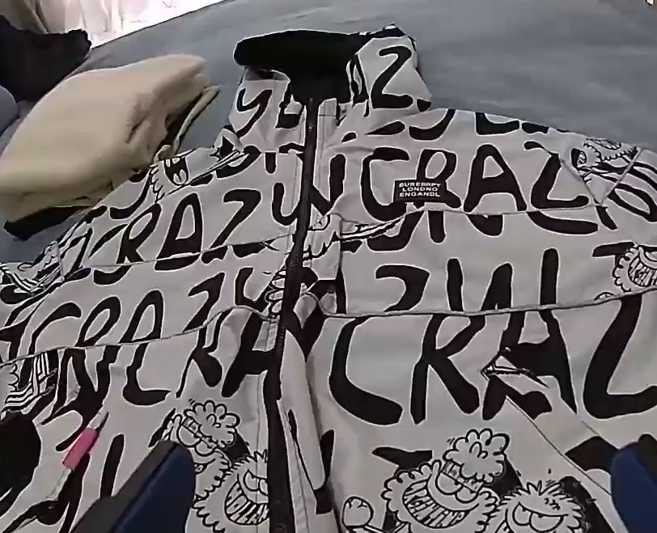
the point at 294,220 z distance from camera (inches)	18.0
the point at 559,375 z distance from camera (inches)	10.1
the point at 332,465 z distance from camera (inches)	9.7
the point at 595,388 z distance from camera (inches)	9.7
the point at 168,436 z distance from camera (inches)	10.5
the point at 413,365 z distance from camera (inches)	11.7
